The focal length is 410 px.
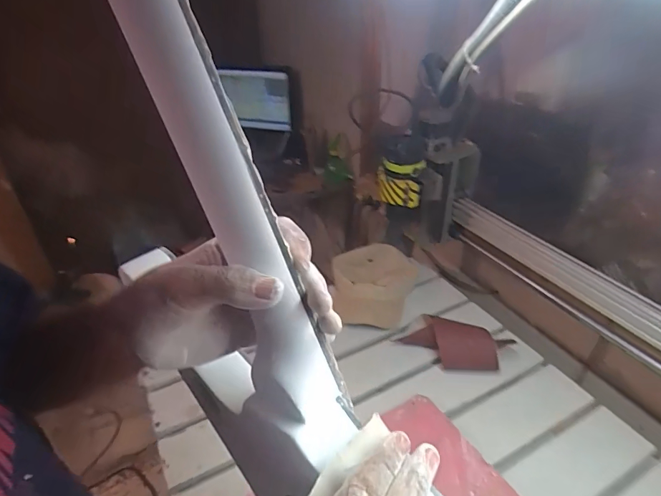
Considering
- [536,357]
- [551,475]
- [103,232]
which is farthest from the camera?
[103,232]

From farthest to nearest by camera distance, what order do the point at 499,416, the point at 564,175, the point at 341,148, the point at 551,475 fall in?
the point at 341,148 > the point at 564,175 > the point at 499,416 > the point at 551,475

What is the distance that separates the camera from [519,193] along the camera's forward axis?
1.133 metres

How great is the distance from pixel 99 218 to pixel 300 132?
846 millimetres

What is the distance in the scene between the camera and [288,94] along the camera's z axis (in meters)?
1.542

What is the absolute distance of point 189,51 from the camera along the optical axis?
0.192 m

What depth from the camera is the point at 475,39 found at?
0.367 meters

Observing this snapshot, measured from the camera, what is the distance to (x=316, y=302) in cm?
23.8

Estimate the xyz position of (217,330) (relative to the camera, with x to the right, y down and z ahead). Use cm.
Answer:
(-7.7, 5.6, 28.2)

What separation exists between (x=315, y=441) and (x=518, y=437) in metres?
0.561

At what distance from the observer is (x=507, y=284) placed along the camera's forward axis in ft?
3.466

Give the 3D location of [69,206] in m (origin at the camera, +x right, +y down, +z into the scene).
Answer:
(-1.013, -0.162, 1.609)

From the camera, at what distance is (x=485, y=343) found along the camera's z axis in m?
0.773

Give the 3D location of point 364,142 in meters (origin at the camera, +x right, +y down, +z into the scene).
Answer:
(0.112, -0.340, 1.344)

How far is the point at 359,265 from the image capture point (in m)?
0.999

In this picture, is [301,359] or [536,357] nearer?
[301,359]

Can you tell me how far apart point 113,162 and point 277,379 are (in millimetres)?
1479

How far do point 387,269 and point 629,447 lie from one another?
543 mm

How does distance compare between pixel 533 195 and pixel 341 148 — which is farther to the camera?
pixel 341 148

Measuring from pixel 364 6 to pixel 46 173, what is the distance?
1.511 metres

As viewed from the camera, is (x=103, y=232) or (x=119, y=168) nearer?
(x=119, y=168)

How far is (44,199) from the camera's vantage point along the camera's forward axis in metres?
1.615

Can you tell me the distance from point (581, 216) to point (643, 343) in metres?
0.531
